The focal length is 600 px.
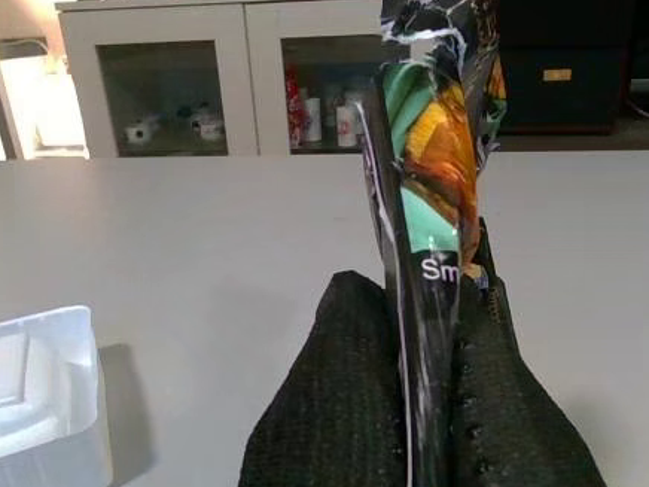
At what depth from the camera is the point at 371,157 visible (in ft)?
0.317

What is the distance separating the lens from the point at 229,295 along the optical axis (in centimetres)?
34.4

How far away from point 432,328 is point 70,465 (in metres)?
0.188

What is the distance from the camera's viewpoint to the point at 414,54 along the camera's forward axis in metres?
0.114

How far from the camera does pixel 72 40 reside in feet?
3.412

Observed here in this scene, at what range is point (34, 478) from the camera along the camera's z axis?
210 mm

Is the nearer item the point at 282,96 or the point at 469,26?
the point at 469,26

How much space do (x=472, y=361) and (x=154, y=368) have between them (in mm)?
235

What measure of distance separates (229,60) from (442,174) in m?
1.003

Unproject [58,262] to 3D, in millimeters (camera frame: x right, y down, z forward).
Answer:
(-180, 13, 414)

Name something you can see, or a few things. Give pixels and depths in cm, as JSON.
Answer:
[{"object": "wrapper", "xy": [435, 194], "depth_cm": 8.7}]

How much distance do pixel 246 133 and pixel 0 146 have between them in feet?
2.520

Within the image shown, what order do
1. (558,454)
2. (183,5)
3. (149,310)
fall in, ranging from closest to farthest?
(558,454), (149,310), (183,5)

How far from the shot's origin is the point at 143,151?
1.161 meters

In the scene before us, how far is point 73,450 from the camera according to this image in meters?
0.217

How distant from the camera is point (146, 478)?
0.705ft

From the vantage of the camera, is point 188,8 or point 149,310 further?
point 188,8

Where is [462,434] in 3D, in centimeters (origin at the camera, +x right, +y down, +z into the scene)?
(1.5, 2.0, 6.3)
